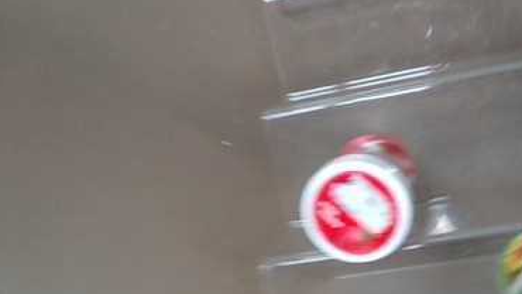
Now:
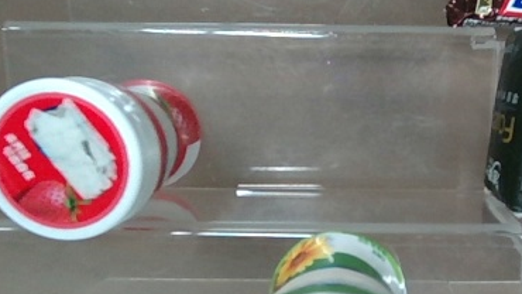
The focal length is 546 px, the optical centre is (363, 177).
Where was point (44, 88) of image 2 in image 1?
[337, 169]
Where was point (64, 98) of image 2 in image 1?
[351, 173]
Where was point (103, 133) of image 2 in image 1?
[380, 190]
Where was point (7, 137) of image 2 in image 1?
[320, 203]
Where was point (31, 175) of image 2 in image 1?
[339, 225]
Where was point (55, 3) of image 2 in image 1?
[269, 81]
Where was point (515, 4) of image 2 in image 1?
out of view
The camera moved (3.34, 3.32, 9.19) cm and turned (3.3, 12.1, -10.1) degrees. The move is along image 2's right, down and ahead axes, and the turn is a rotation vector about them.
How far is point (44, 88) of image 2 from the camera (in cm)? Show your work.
Match in image 1: (337, 169)
Lens distortion: small
Corrected for the turn = (337, 169) rotated by (-3.3, -12.1, 10.1) degrees = (218, 186)
Parallax in x = 218 - 44 = 174 px
Pixels from centre = 218 - 363 = -145 px
Depth = (focal length * move right - pixels from centre * move ahead) / parallax = (546 * 3.34 - (-145) * 9.19) / 174 = (1823.64 - (-1332.55)) / 174 = 3156.19 / 174 = 18.1 cm
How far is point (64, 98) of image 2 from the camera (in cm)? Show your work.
Match in image 1: (351, 173)
Lens distortion: small
Corrected for the turn = (351, 173) rotated by (-3.3, -12.1, 10.1) degrees = (232, 192)
Parallax in x = 232 - 64 = 168 px
Pixels from centre = 232 - 363 = -131 px
Depth = (focal length * move right - pixels from centre * move ahead) / parallax = (546 * 3.34 - (-131) * 9.19) / 168 = (1823.64 - (-1203.89)) / 168 = 3027.53 / 168 = 18.0 cm
